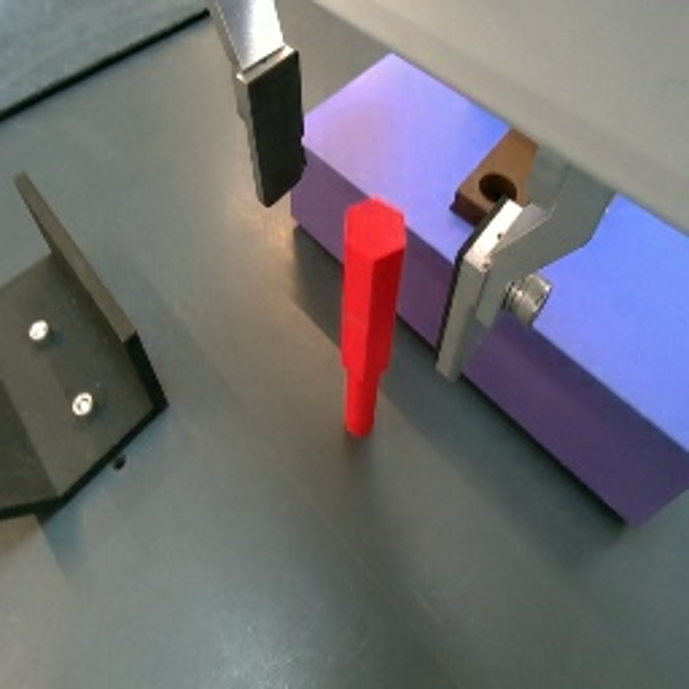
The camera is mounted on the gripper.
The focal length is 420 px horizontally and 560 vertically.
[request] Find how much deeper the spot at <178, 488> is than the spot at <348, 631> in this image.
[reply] 26 millimeters
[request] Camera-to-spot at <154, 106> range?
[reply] 346 millimeters
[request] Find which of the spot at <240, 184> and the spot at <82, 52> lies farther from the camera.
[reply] the spot at <82, 52>
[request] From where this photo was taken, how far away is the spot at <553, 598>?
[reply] 181 millimeters
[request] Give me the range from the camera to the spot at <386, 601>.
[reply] 180 millimeters
